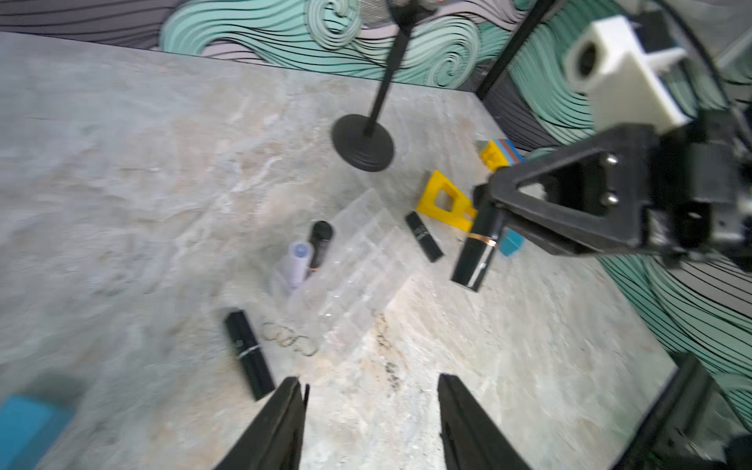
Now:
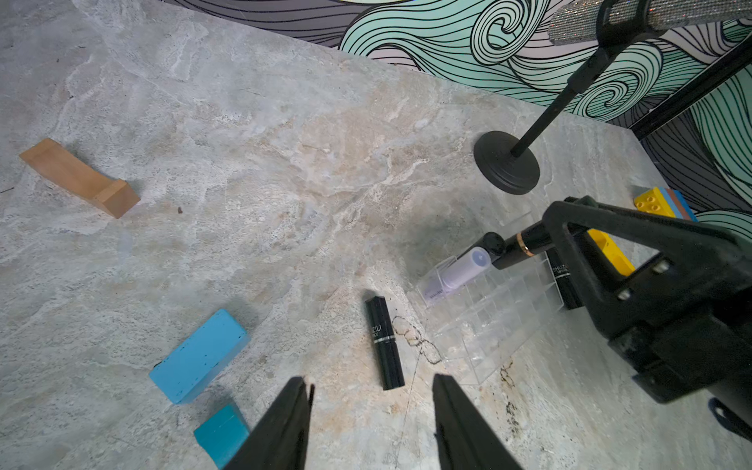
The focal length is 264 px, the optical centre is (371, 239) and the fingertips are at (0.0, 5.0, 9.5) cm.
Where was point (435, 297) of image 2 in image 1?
[294, 293]
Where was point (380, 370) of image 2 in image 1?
[250, 384]
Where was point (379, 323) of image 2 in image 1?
[239, 338]
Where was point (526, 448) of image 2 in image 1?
[407, 396]
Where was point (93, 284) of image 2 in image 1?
out of view
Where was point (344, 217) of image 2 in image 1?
[188, 238]
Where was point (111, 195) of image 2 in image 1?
out of view
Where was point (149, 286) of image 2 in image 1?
out of view
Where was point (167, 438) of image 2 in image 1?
out of view
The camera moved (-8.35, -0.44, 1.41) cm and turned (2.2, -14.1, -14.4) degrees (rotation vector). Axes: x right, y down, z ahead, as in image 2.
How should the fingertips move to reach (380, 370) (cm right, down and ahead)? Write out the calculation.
In image 1: (250, 384)
Lens distortion: small
Without the rotation = (250, 384) rotated by (-2.2, 14.1, 14.4) degrees = (290, 359)
Parallax in x = 290 − 380 = -90 px
Pixels from centre = 290 − 371 = -81 px
Depth = (focal length × move right − pixels from centre × move ahead) / parallax = (264 × (-8.35) − (-81) × 1.41) / (-90) = (-2204.4 − (-114.21)) / (-90) = -2090.19 / (-90) = 23.2 cm
Right of the camera ≈ 0.8 cm
Down from the camera ≈ 10.8 cm
From the fingertips = (right, down, depth) − fingertips = (0.8, 10.8, 23.2) − (0.0, 5.0, 9.5) = (0.8, 5.8, 13.7) cm
If I closed now, would that point be between the fingertips? no
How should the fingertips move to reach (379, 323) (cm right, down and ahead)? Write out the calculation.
In image 1: (239, 338)
Lens distortion: small
Without the rotation = (239, 338) rotated by (-2.2, 14.1, 14.4) degrees = (292, 314)
Parallax in x = 292 − 379 = -87 px
Pixels from centre = 292 − 371 = -79 px
Depth = (focal length × move right − pixels from centre × move ahead) / parallax = (264 × (-8.35) − (-79) × 1.41) / (-87) = (-2204.4 − (-111.39)) / (-87) = -2093.01 / (-87) = 24.1 cm
Right of the camera ≈ 0.7 cm
Down from the camera ≈ 7.2 cm
From the fingertips = (right, down, depth) − fingertips = (0.7, 7.2, 24.1) − (0.0, 5.0, 9.5) = (0.7, 2.2, 14.6) cm
If I closed now, would that point be between the fingertips? no
